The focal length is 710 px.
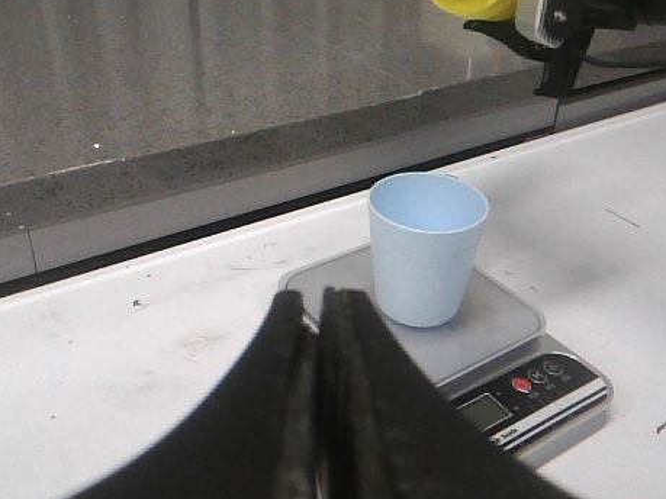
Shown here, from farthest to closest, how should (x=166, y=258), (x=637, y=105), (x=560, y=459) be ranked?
(x=637, y=105) > (x=166, y=258) > (x=560, y=459)

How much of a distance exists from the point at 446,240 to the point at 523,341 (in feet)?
0.33

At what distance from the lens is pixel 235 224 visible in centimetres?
65.5

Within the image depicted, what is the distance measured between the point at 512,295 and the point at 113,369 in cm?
28.2

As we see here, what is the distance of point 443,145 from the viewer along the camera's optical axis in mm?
756

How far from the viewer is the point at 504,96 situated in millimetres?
755

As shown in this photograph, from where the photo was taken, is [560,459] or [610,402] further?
[610,402]

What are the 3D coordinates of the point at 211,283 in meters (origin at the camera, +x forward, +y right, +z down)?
(0.580, -0.099, 0.027)

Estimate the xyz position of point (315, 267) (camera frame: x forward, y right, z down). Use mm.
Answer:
(536, -13, 13)

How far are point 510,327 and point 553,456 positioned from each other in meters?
0.08

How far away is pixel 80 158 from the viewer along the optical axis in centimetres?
55.1

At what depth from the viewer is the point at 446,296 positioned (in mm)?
463

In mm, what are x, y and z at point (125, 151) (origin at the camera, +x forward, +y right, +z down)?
(565, -166, -78)

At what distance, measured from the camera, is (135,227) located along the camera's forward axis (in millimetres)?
599

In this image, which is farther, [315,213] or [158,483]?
[315,213]

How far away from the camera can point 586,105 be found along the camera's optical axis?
0.86 m

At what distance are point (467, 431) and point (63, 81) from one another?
2.299ft

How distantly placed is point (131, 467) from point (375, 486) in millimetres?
23

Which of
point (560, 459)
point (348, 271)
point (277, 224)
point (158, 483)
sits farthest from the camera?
point (277, 224)

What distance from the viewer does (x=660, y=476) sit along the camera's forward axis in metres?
0.43

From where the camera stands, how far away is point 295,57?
0.77 m

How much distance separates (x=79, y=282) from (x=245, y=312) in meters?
0.14

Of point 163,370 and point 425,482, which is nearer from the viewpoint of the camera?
point 425,482
